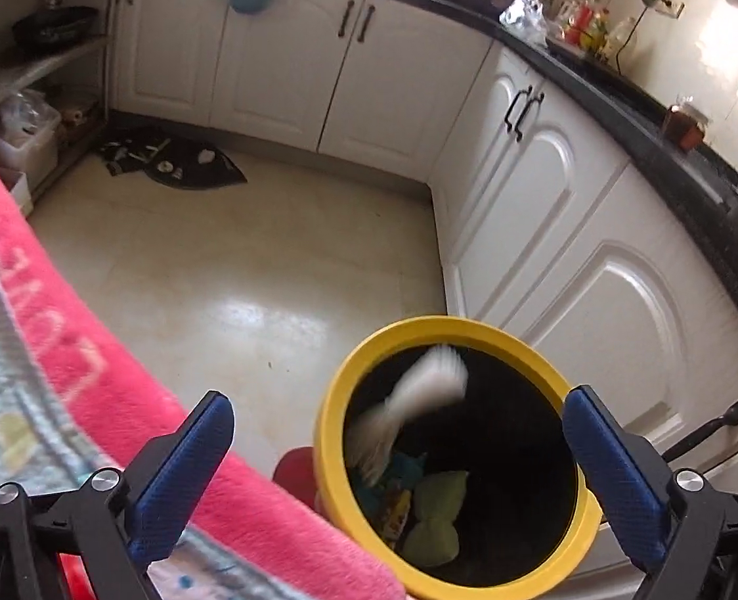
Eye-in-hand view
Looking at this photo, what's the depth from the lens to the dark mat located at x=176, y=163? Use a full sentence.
In camera coordinates, the dark mat located at x=176, y=163 has a depth of 1221 millimeters.
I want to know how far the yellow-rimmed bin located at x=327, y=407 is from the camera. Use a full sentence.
From where the picture was taken, the yellow-rimmed bin located at x=327, y=407 is about 291 millimeters away.
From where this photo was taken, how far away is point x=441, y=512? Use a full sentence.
The camera depth at point x=441, y=512 is 448 millimeters.
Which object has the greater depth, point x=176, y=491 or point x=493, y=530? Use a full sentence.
In terms of distance to the camera, between point x=176, y=491 and point x=493, y=530 the larger belongs to point x=493, y=530.
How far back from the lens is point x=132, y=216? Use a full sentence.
The camera sees point x=132, y=216 at a depth of 1029 millimeters.
